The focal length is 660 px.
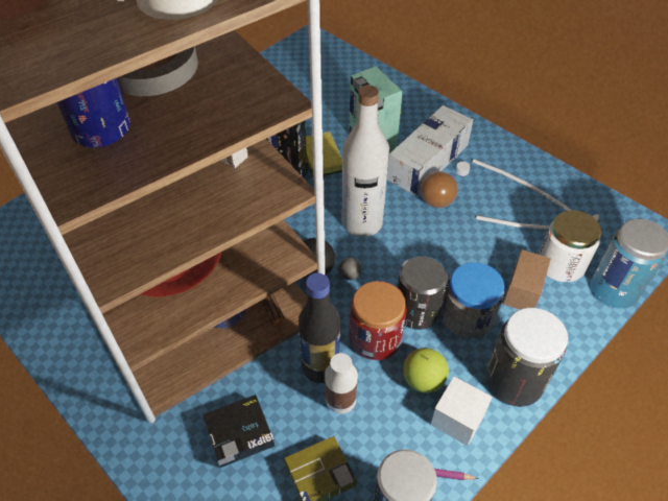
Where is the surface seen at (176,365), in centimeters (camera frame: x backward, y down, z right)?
(-103.6, 18.4, -25.1)

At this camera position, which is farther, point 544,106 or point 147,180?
point 544,106

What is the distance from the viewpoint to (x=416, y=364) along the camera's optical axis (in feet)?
3.240

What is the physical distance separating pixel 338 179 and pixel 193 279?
459mm

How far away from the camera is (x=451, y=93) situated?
2.835 metres

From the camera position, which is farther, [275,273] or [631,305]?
[631,305]

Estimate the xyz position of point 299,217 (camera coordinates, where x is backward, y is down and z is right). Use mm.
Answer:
(-1245, -62, -67)

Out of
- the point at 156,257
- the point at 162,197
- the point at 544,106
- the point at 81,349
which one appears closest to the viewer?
the point at 156,257

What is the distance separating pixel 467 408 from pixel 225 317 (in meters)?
0.365

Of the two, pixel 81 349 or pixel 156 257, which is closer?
pixel 156 257

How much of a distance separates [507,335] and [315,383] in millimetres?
304

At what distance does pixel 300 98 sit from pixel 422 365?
446 millimetres

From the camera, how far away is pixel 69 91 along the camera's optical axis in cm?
55.1

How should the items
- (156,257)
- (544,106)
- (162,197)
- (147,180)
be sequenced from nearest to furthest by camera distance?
(147,180)
(156,257)
(162,197)
(544,106)

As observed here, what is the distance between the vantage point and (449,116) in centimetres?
131.7

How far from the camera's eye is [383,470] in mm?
838

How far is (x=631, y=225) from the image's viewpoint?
1039 mm

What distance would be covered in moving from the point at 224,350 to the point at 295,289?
0.534 ft

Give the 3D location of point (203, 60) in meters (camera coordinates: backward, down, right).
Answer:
(-0.806, -0.236, -0.162)

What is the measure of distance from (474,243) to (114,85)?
0.735 meters

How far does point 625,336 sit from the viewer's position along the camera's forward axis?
6.892 feet

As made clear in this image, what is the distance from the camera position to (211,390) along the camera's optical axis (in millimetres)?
1023

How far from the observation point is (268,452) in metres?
0.963
